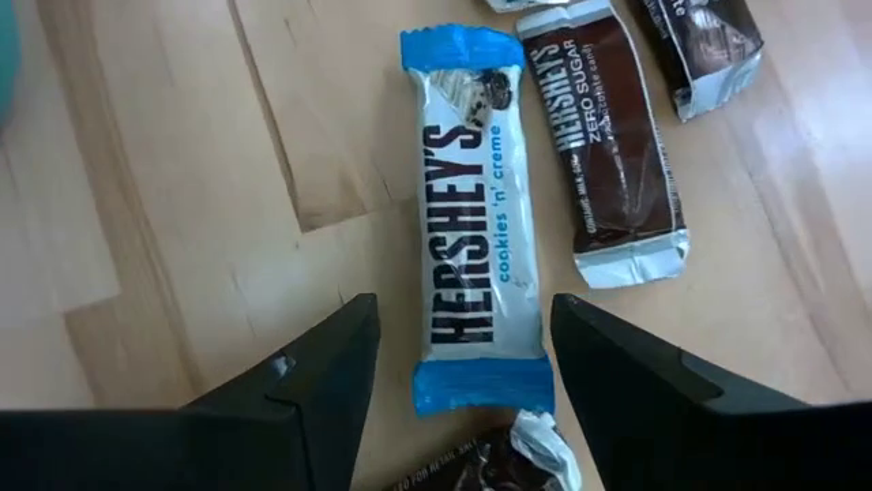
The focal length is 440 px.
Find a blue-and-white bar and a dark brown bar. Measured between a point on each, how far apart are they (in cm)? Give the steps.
Blue-and-white bar: pixel (472, 217), depth ≈ 10.0 cm
Dark brown bar: pixel (601, 150), depth ≈ 10.7 cm
Difference across the image ≈ 3.6 cm
Depth difference = 10.7 - 10.0 = 0.7 cm
Total distance = √(difference across the image² + depth difference²) = √(3.6² + 0.7²) = 3.7 cm
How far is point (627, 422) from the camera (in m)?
0.076
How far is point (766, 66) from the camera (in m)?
0.129
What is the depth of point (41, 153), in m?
0.100
